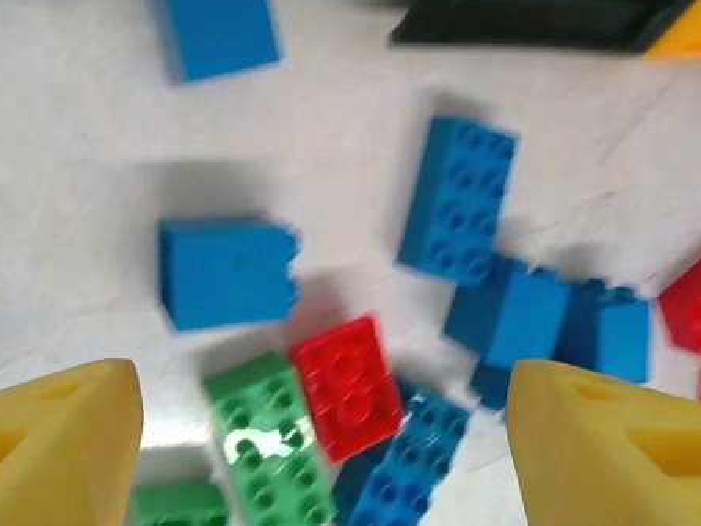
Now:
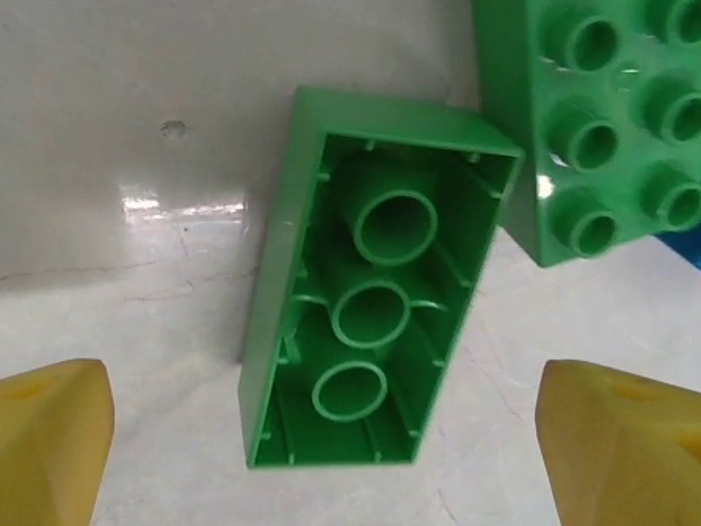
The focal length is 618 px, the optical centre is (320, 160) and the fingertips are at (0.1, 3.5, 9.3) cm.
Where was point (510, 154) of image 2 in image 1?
[224, 512]
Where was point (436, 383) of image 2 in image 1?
out of view
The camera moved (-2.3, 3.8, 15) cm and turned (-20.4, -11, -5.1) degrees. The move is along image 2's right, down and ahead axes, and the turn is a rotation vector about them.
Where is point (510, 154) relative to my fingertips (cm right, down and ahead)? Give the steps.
Match in image 1: (224, 512)
Lens distortion: small
With the camera's turn undone = (224, 512) rotated by (20.4, 11, 5.1) degrees = (331, 255)
Shift in x = 331 - 510 = -179 px
Pixels from centre = 331 - 320 = 11 px
Depth = (focal length * move right - pixels from centre * move ahead) / shift = (618 * (-2.3) - 11 * 15) / (-179) = (-1421.4 - 165) / (-179) = -1586.4 / (-179) = 8.9 cm
Right of the camera = (x - centre x) * depth / focal length = (510 - 320) * 8.9 / 618 = 2.7 cm
Down from the camera = (y - centre y) * depth / focal length = (154 - 160) * 8.9 / 618 = -0.1 cm
From the fingertips = (right, down, depth) - fingertips = (2.7, -0.1, 8.9) - (0.1, 3.5, 9.3) = (2.6, -3.6, -0.4) cm
Is that point where the fingertips would close? no
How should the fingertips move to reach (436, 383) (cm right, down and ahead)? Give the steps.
Match in image 1: out of view, so can't triangulate
Depth ~ 10.5 cm
Right of the camera = (x - centre x) * depth / focal length = (436 - 320) * 10.5 / 618 = 2.0 cm
Down from the camera = (y - centre y) * depth / focal length = (383 - 160) * 10.5 / 618 = 3.8 cm
From the fingertips = (right, down, depth) - fingertips = (2.0, 3.8, 10.5) - (0.1, 3.5, 9.3) = (1.9, 0.3, 1.2) cm
Is that point where the fingertips would close? maybe
